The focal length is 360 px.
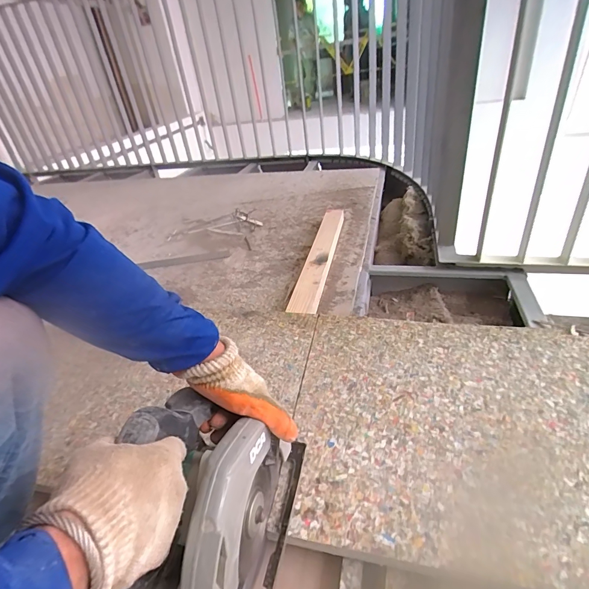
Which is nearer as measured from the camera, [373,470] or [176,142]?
[373,470]

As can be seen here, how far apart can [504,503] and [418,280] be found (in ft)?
2.118

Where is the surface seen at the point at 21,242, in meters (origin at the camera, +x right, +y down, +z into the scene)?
(-0.210, -0.040, 0.279)

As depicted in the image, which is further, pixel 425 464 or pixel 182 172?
pixel 182 172

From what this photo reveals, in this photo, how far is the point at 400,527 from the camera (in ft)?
1.397

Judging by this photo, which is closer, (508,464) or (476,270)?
(508,464)

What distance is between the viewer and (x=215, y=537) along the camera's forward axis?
11.39 inches

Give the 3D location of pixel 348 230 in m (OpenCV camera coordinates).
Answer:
(0.176, -0.208, 1.182)

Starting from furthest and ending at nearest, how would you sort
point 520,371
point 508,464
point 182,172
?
point 182,172 → point 520,371 → point 508,464

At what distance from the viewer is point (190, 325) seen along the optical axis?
1.217 ft

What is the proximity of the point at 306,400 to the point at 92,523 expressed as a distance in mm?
382

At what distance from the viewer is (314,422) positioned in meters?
0.550

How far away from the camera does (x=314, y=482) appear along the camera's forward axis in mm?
476

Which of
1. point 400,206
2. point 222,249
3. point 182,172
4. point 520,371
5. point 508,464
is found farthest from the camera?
point 182,172

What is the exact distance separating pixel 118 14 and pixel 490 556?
2.690 metres

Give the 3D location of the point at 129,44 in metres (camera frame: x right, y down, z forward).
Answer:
(-0.928, -1.409, 2.037)

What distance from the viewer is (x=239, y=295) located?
95.7cm

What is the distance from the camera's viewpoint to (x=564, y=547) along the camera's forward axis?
0.400 m

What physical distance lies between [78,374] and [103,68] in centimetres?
214.4

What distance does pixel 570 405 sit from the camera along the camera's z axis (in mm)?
540

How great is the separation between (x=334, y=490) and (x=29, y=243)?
43.1cm

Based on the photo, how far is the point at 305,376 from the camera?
629mm

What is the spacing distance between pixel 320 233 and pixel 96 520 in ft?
3.171
